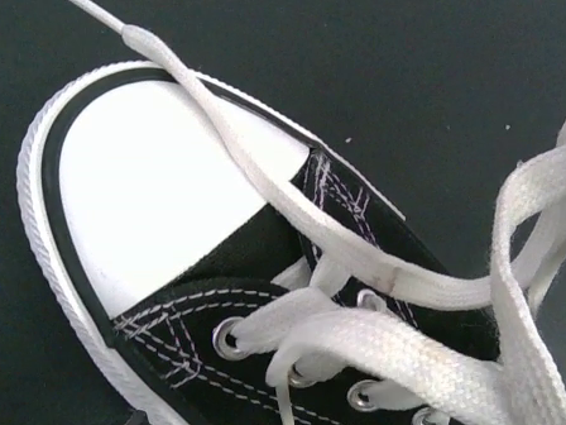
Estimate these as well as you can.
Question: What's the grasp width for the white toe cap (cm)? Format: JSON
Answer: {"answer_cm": 4.1}

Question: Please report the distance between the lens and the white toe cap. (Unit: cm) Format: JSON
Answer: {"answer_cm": 11.2}

